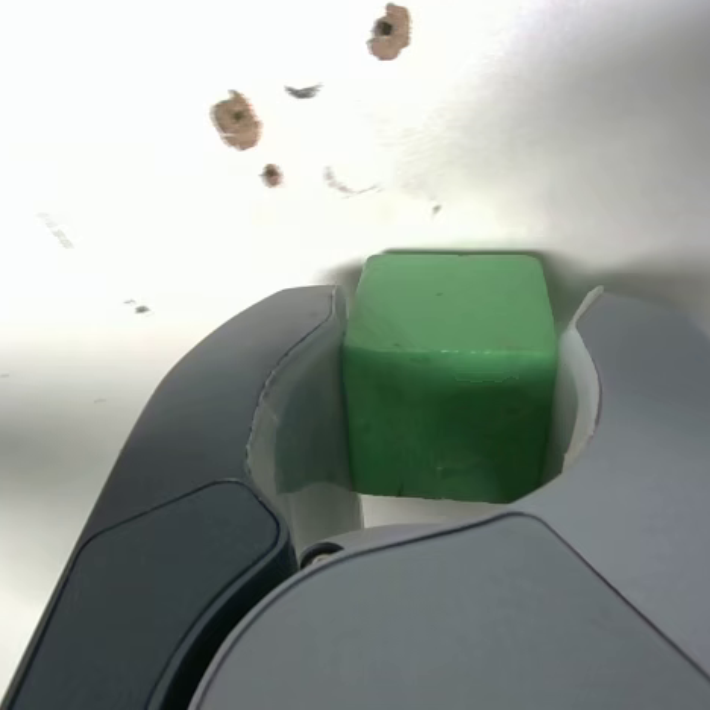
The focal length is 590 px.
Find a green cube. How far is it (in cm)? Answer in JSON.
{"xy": [451, 345], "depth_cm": 11.0}
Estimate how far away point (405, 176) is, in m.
0.138
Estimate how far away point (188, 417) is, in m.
0.086
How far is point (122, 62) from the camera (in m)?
0.135
